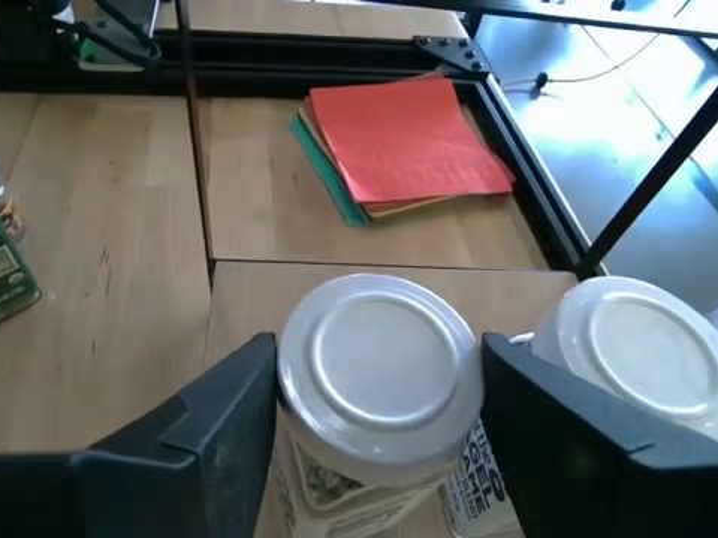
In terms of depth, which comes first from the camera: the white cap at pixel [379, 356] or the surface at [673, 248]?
The white cap at pixel [379, 356].
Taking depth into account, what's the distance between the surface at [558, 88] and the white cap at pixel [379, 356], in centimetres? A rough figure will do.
234 centimetres.
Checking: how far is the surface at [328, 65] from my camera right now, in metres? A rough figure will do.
0.44 metres.
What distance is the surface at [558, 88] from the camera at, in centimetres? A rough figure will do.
213 centimetres.
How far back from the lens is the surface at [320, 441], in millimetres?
90 millimetres.
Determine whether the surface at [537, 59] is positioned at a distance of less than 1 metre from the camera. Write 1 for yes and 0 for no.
0
